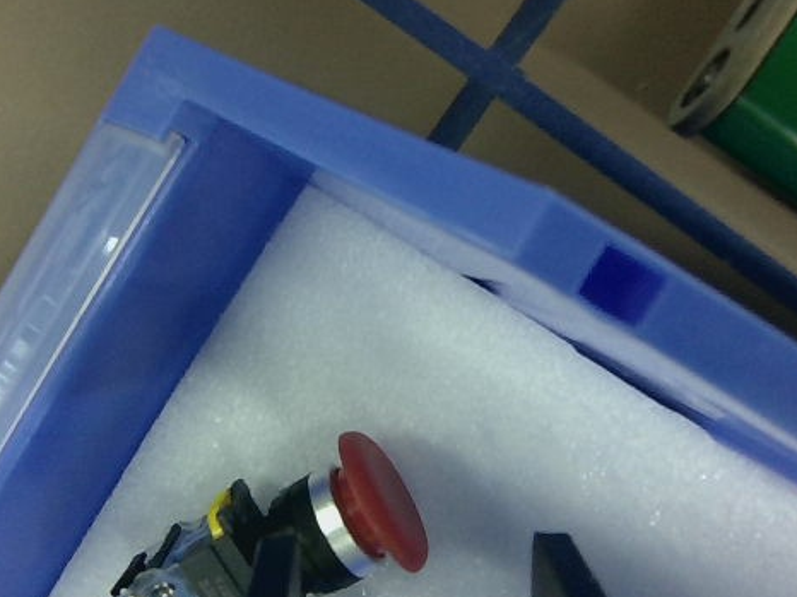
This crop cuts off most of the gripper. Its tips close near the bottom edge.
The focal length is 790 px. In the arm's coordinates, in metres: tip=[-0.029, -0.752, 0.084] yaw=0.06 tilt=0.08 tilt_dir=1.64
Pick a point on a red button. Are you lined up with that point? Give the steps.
Red button: pixel (324, 532)
Going straight down, the gripper lands at: (405, 532)
Gap right in the picture: about -0.020 m
Gap up in the picture: about 0.002 m
Picture right, in the arm's axes = (cos(yaw), sin(yaw)) = (cos(0.06), sin(0.06)) = (0.998, 0.060)
Picture up, in the arm's axes = (-sin(yaw), cos(yaw)) = (-0.060, 0.998)
Move = gap right * picture right + gap up * picture up = -0.020 * (0.998, 0.060) + 0.002 * (-0.060, 0.998) = (-0.020, 0.001) m
New position = tip + move = (-0.029, -0.752) + (-0.020, 0.001) = (-0.049, -0.751) m
Distance to move = sqrt((-0.020)^2 + 0.001^2) = 0.02002 m
Lined up (within 0.02 m)? 0.02002 >= 0.02, so no
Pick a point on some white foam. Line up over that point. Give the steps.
White foam: pixel (519, 397)
Going straight down, the gripper lands at: (405, 532)
Gap right in the picture: about 0.034 m
Gap up in the picture: about 0.027 m
Picture right, in the arm's axes = (cos(yaw), sin(yaw)) = (cos(0.06), sin(0.06)) = (0.998, 0.060)
Picture up, in the arm's axes = (-sin(yaw), cos(yaw)) = (-0.060, 0.998)
Move = gap right * picture right + gap up * picture up = 0.034 * (0.998, 0.060) + 0.027 * (-0.060, 0.998) = (0.032, 0.029) m
New position = tip + move = (-0.029, -0.752) + (0.032, 0.029) = (0.003, -0.723) m
Distance to move = sqrt(0.032^2 + 0.029^2) = 0.043 m
Lined up already (within 0.02 m)? 0.043 >= 0.02, so no
